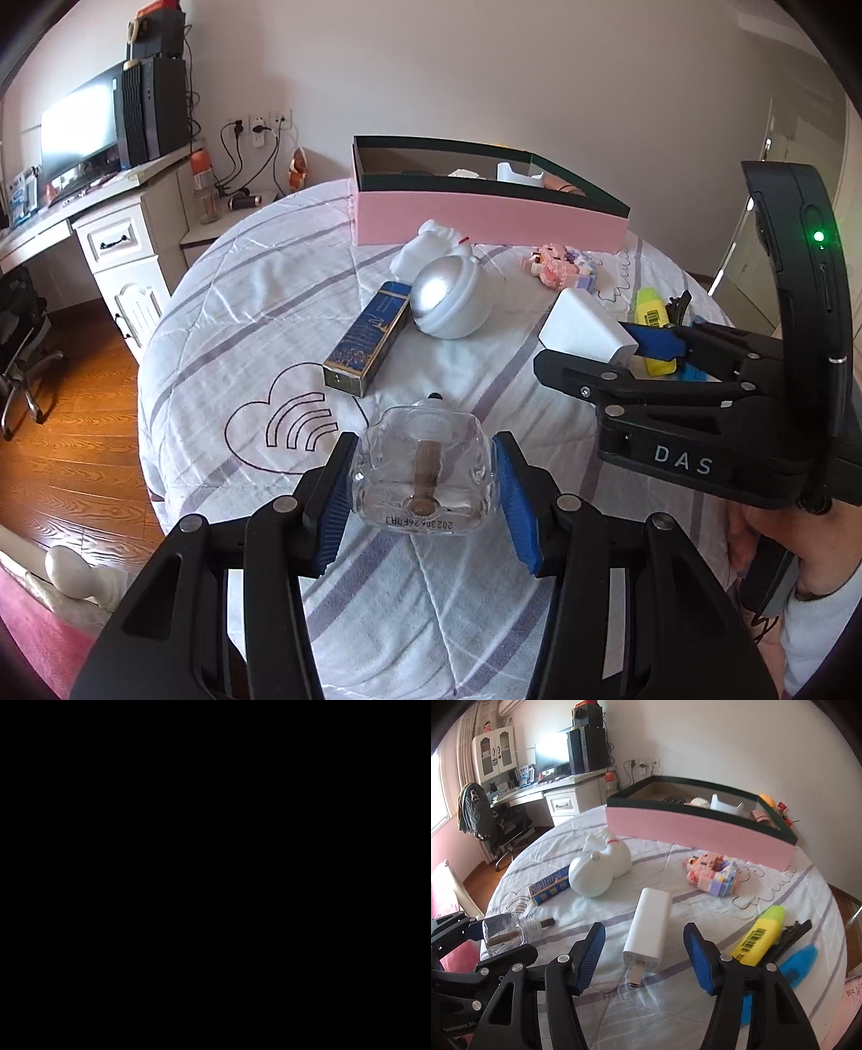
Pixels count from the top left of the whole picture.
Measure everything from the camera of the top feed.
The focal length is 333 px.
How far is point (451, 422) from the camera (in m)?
0.119
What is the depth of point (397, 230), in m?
0.257
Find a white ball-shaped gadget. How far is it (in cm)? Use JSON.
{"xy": [453, 299], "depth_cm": 15.8}
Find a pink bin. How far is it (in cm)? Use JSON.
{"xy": [485, 221], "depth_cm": 26.6}
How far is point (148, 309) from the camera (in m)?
0.794
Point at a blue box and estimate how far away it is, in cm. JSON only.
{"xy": [369, 336], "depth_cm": 16.0}
